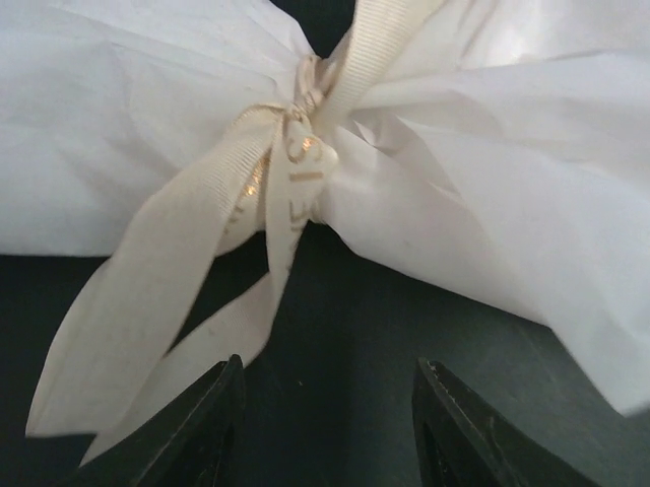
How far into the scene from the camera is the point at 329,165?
10.7 cm

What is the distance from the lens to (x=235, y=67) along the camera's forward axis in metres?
0.11

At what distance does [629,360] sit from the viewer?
0.07 meters

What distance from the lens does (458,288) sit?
0.11 meters

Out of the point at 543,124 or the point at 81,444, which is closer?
the point at 543,124

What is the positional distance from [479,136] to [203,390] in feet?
0.26

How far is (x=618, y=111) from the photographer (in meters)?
0.08

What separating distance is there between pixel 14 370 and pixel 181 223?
0.13 meters

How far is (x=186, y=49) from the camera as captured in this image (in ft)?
0.36

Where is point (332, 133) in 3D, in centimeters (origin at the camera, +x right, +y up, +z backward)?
(0.2, 3.0, -10.6)

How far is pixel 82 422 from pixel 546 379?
0.506 feet

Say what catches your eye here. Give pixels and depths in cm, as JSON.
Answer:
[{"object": "ribbon knot", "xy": [303, 152], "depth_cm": 10.3}]

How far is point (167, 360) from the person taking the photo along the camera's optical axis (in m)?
0.15

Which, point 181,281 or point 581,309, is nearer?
point 581,309

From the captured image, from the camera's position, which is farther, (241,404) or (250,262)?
(250,262)

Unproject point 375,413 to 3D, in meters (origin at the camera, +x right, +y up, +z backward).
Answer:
(0.018, -0.060, -0.142)

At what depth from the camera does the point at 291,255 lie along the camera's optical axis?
118 mm

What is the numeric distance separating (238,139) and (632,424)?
0.15 metres
